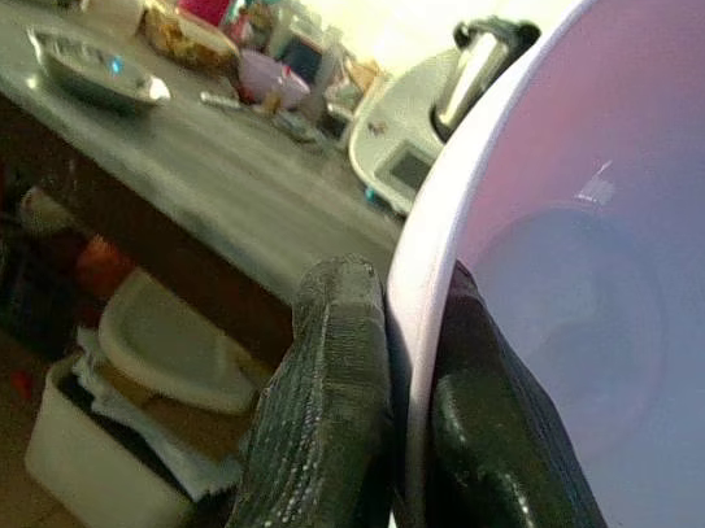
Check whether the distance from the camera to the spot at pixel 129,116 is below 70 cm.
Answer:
yep
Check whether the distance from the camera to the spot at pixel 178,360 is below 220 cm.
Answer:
yep
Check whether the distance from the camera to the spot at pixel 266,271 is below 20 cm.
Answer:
nope
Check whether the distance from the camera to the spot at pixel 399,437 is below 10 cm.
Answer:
yep
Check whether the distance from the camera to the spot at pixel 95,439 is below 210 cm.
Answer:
yep
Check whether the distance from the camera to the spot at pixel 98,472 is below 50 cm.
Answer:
nope
